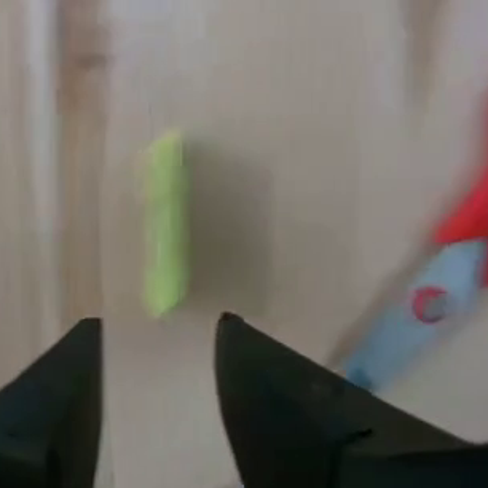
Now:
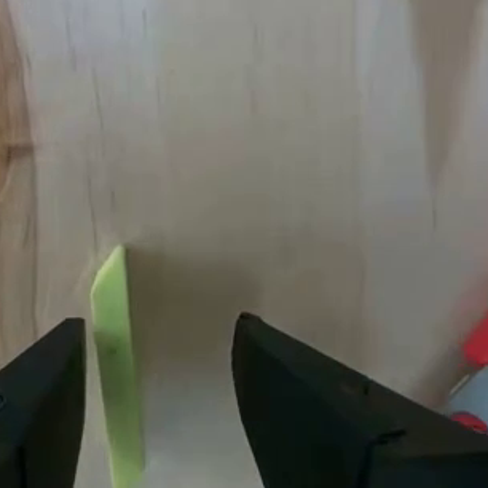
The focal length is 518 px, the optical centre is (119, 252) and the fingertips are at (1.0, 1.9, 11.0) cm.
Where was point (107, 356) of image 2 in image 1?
[156, 215]
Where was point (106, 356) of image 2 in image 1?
[155, 215]
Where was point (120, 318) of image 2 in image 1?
[168, 185]
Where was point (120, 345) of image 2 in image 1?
[167, 207]
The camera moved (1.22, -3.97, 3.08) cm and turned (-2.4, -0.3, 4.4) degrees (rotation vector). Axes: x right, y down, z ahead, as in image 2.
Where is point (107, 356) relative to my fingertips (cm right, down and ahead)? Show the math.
Match in image 1: (156, 215)
Lens distortion: small
Without the rotation = (156, 215) rotated by (2.4, 0.3, -4.4) degrees = (155, 190)
Shift in y = 190 - 356 = -166 px
Pixels from centre = 190 - 252 = -62 px
Depth = (focal length × move down - pixels from centre × move ahead) / shift = (518 × (-3.97) - (-62) × 3.08) / (-166) = (-2056.46 - (-190.96)) / (-166) = -1865.5 / (-166) = 11.2 cm
Right of the camera = (x - centre x) × depth / focal length = (107 - 119) × 11.2 / 518 = -0.3 cm
Down from the camera = (y - centre y) × depth / focal length = (356 - 252) × 11.2 / 518 = 2.2 cm
Offset = (right, down, depth) - fingertips = (-0.3, 2.2, 11.2) - (1.0, 1.9, 11.0) = (-1.3, 0.3, 0.2) cm
Would the fingertips close on that exact spot? yes
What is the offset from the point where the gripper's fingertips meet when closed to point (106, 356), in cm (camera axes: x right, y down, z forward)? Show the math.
Match in image 1: (155, 215)
Lens distortion: small
Without the rotation = (155, 215) rotated by (2.4, 0.3, -4.4) degrees = (154, 190)
Shift in y = 190 - 356 = -166 px
Pixels from centre = 190 - 252 = -62 px
Depth = (focal length × move down - pixels from centre × move ahead) / shift = (518 × (-3.97) - (-62) × 3.08) / (-166) = (-2056.46 - (-190.96)) / (-166) = -1865.5 / (-166) = 11.2 cm
Right of the camera = (x - centre x) × depth / focal length = (106 - 119) × 11.2 / 518 = -0.3 cm
Down from the camera = (y - centre y) × depth / focal length = (356 - 252) × 11.2 / 518 = 2.2 cm
Offset = (right, down, depth) - fingertips = (-0.3, 2.2, 11.2) - (1.0, 1.9, 11.0) = (-1.3, 0.3, 0.2) cm
Would the fingertips close on that exact spot? yes
